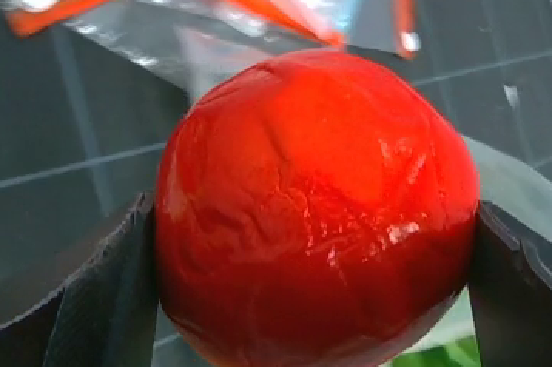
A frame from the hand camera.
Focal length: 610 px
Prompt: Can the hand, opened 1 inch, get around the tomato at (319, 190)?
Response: Nope

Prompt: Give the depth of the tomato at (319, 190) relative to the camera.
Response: 4.5 inches

